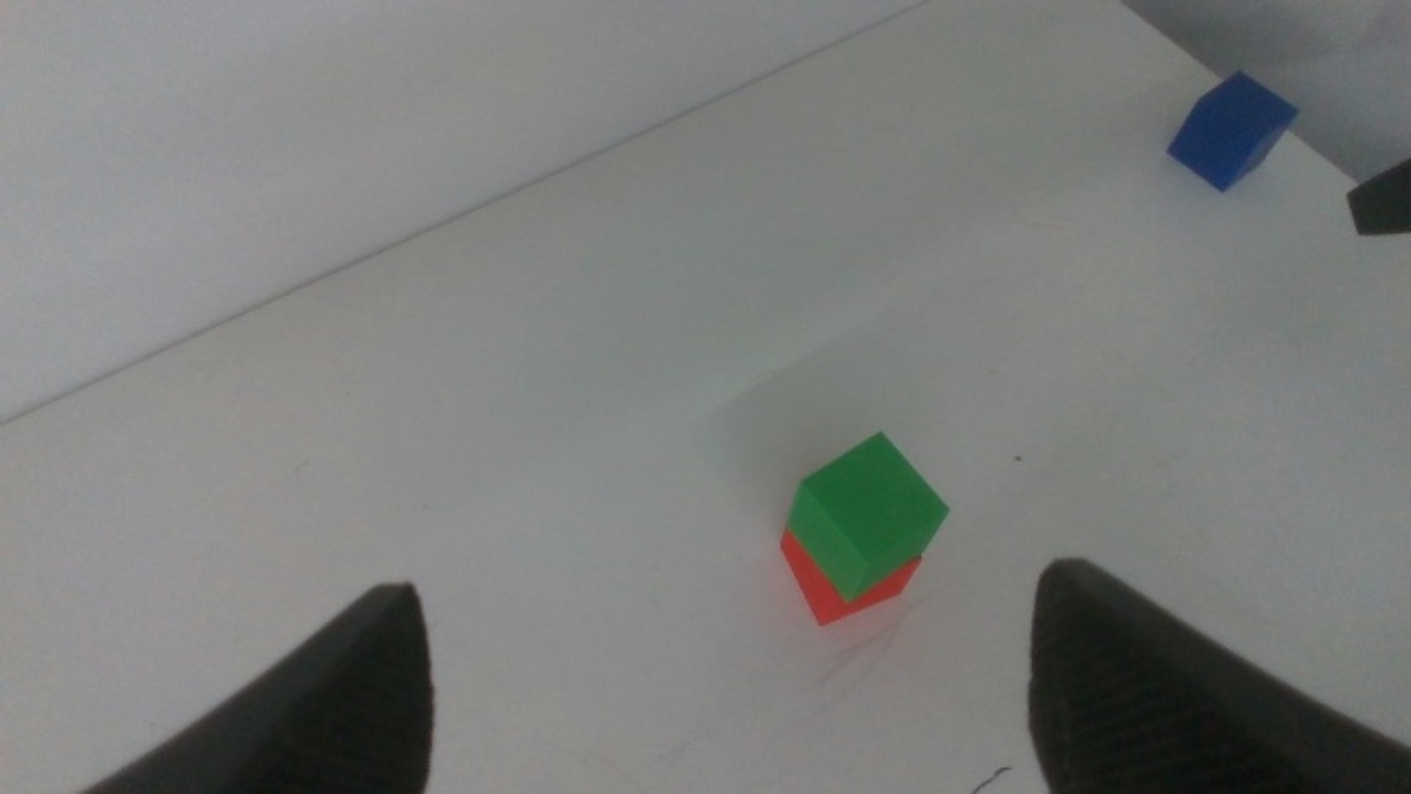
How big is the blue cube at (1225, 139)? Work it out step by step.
True span ≈ 7.4 cm
Endpoints: (1201, 175), (1262, 86)
Span in pixels = sqrt((1262 - 1201)^2 + (175 - 86)^2) = 108 px
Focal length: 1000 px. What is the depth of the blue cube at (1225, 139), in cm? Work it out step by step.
Distance from the camera = focal length * true span / span in pixels = 1000 * 7.4 / 108 = 68.5 cm
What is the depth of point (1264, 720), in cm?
8.0
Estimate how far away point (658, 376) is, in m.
0.625
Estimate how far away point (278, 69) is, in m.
0.509
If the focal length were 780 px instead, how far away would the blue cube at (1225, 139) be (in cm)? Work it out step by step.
Distance from the camera = focal length * true span / span in pixels = 780 * 7.4 / 108 = 53.4 cm
